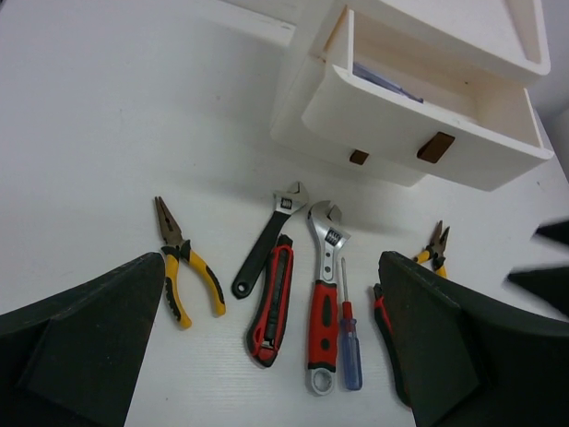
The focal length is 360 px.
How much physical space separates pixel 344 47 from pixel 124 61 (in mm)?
339

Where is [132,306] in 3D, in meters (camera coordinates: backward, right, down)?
(-0.120, -0.051, 0.031)

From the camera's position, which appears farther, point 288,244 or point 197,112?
point 197,112

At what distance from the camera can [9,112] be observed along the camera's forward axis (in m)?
0.430

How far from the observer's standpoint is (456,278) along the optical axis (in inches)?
21.54

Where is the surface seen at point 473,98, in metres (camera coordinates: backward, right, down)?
(-0.515, 0.271, -0.166)

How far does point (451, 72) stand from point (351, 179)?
19.9 cm

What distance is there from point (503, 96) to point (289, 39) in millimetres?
384

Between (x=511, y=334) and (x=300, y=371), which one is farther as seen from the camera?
(x=300, y=371)

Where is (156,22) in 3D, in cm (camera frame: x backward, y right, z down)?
(-57.9, -20.6, -30.7)

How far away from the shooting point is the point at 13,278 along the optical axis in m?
0.353

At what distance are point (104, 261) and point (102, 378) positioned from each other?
0.323 meters

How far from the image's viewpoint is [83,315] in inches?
3.59

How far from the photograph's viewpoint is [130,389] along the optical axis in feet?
0.390

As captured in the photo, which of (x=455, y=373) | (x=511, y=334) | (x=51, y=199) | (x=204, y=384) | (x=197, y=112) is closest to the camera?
(x=511, y=334)

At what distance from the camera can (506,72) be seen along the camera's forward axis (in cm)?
41.2

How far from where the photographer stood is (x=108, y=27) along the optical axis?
0.541 m

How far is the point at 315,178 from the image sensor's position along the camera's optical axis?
543mm

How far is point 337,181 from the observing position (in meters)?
0.555

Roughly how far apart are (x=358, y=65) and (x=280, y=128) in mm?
139

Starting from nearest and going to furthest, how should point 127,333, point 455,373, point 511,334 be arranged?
point 511,334 → point 455,373 → point 127,333

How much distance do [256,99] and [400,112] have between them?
282mm

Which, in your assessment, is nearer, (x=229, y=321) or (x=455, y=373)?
(x=455, y=373)
